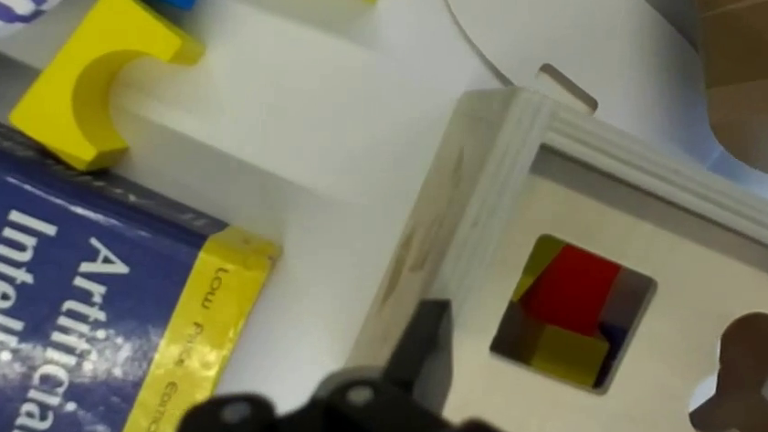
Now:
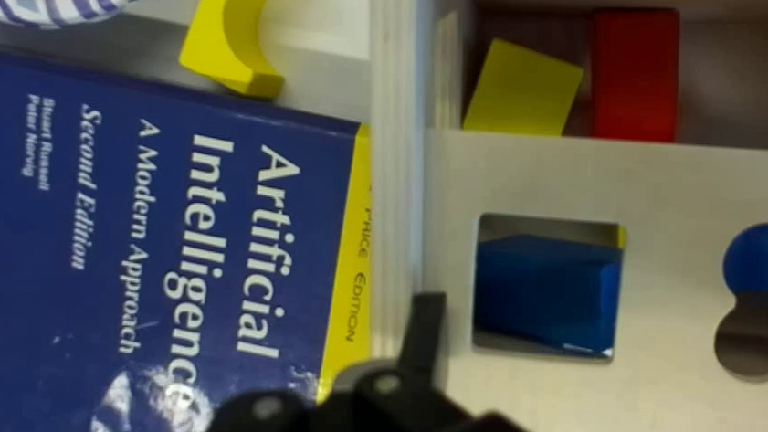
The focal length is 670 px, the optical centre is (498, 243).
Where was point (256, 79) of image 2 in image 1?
[98, 156]
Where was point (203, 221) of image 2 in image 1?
[0, 299]
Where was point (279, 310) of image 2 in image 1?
[71, 405]
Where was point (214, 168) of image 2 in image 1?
[27, 248]
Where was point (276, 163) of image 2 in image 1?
[103, 258]
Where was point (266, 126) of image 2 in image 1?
[102, 223]
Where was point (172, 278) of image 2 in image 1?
out of view
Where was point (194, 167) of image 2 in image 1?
[3, 242]
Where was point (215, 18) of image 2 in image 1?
[64, 91]
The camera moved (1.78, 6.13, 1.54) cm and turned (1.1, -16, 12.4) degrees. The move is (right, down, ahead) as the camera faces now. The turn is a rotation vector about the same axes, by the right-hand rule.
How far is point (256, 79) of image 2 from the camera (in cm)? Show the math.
Match in image 1: (98, 156)
Lens distortion: small
With the camera's turn undone = (98, 156) rotated by (-1.1, 16, -12.4) degrees = (313, 237)
Disparity in y = 237 - 79 = 158 px
Pixels from centre = 237 - 243 = -6 px
Depth = (focal length * move down - pixels from centre * move ahead) / disparity = (670 * 6.13 - (-6) * 1.54) / 158 = (4107.1 - (-9.24)) / 158 = 4116.34 / 158 = 26.1 cm
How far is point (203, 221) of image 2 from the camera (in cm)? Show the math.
Match in image 1: (0, 299)
Lens distortion: small
With the camera's turn undone = (0, 299) rotated by (-1.1, 16, -12.4) degrees = (264, 376)
Disparity in y = 376 - 221 = 155 px
Pixels from centre = 376 - 243 = 133 px
Depth = (focal length * move down - pixels from centre * move ahead) / disparity = (670 * 6.13 - 133 * 1.54) / 155 = (4107.1 - 204.82) / 155 = 3902.28 / 155 = 25.2 cm
